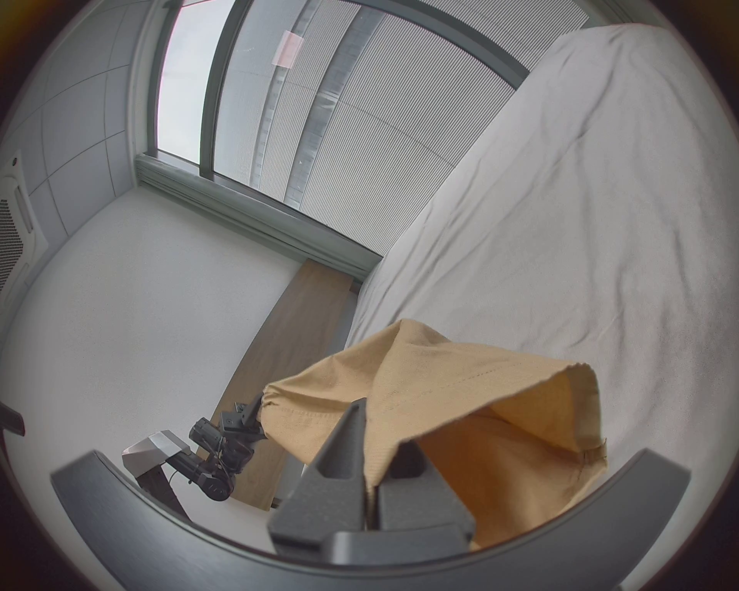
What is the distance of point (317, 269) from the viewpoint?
145.3cm

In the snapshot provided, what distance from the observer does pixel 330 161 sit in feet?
3.508

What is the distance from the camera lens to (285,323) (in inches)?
44.08

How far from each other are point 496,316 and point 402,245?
81.7cm

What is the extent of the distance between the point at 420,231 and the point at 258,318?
1057 millimetres

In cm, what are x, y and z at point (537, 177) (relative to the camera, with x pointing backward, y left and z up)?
(-29.2, -34.7, 24.2)

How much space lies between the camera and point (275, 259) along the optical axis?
1.447 metres

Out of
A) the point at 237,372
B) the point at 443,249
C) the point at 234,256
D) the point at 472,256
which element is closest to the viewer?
the point at 472,256

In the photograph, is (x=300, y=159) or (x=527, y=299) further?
(x=300, y=159)

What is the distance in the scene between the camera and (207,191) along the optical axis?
112.0cm

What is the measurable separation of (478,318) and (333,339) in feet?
3.202

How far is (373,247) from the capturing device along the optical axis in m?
1.429

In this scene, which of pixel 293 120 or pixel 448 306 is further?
pixel 293 120

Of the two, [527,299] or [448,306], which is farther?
[448,306]

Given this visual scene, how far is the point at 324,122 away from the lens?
905 mm

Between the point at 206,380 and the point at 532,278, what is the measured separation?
1306 mm

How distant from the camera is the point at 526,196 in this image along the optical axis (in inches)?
12.36

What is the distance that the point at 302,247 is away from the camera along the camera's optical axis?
4.504ft

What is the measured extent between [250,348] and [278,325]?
0.678 feet

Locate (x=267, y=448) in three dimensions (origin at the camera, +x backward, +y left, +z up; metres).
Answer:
(-0.706, 0.460, -0.691)

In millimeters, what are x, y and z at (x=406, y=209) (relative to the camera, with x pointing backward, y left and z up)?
(-1180, -235, 547)

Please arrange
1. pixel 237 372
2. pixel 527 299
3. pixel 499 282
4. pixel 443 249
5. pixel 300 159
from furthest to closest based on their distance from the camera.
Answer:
pixel 300 159 → pixel 237 372 → pixel 443 249 → pixel 499 282 → pixel 527 299

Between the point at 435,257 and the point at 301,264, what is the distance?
1.204 metres
